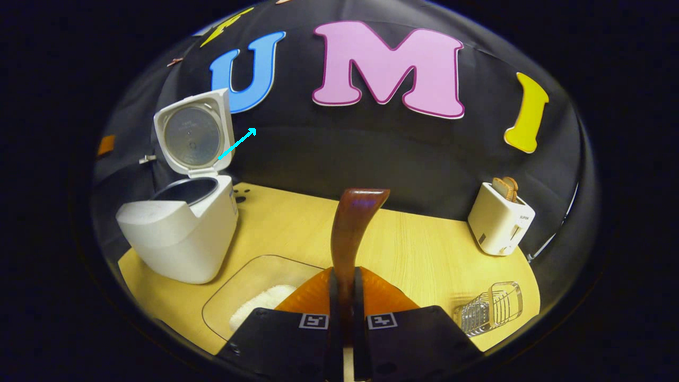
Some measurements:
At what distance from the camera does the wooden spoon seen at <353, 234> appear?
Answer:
10.3 centimeters.
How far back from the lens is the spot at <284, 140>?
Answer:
45.3 centimeters.
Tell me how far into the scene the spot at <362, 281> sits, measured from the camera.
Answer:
11.2 centimeters.
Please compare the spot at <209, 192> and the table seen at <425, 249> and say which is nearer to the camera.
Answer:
The spot at <209, 192>.
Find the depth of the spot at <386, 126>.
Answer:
36.1 centimeters.
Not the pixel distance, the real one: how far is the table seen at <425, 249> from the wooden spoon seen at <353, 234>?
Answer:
34.5 centimeters.
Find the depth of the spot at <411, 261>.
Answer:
32.4 centimeters.
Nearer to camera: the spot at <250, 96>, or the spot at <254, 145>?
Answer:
The spot at <250, 96>.
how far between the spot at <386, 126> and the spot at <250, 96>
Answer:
39.1 centimeters.
